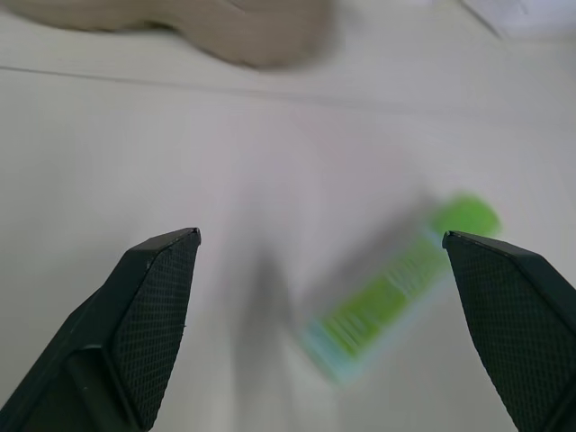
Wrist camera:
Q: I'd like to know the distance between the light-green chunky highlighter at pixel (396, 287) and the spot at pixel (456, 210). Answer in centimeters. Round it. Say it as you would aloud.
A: five centimetres
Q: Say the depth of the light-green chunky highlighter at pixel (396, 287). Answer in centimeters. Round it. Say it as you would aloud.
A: fifteen centimetres
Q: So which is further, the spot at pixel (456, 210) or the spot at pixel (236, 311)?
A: the spot at pixel (456, 210)
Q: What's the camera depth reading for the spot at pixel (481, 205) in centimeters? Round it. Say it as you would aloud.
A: sixteen centimetres
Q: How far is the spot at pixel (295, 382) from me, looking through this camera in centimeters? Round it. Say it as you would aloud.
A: twelve centimetres
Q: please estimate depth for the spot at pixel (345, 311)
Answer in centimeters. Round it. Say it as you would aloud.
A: fourteen centimetres
